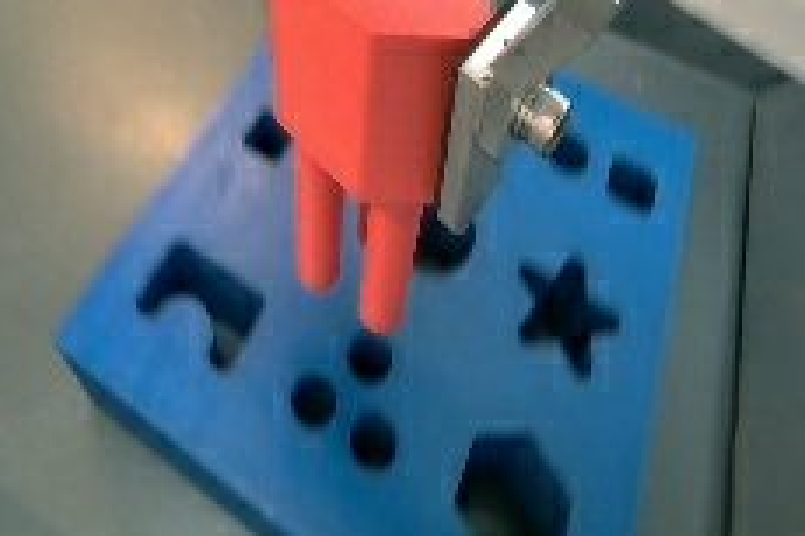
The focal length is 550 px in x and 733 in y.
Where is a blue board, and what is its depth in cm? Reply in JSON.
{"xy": [425, 506], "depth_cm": 19.8}
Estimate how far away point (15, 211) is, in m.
0.311
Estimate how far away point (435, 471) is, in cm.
20.4
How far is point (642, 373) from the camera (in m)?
0.223
